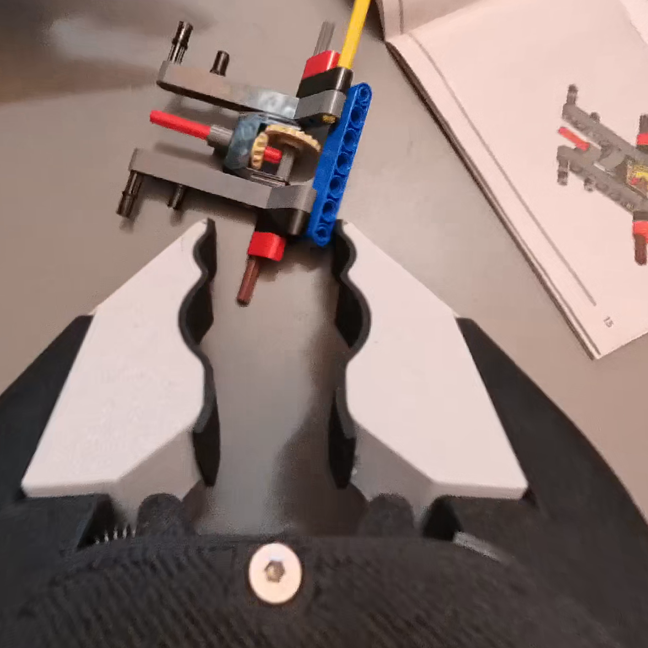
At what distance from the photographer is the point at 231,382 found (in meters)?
0.15

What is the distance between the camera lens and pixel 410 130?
6.40 inches

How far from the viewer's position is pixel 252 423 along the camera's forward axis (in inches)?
5.72

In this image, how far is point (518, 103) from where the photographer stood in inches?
6.47

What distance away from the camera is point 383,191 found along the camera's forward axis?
15.8cm

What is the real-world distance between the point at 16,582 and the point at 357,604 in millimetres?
39

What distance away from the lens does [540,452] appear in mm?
74

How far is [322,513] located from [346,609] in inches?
3.78

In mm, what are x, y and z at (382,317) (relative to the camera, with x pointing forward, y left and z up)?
(95, -11, 2)

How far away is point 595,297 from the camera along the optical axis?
0.16 meters

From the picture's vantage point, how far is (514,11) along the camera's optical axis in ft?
0.55

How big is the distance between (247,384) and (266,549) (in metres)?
0.09

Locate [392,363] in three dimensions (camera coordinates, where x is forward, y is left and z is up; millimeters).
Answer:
(85, -12, -6)

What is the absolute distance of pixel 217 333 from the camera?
14.8 cm

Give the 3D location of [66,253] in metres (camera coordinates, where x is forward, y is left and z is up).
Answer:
(0.146, 0.092, 0.025)

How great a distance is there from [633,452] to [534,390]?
0.10 meters
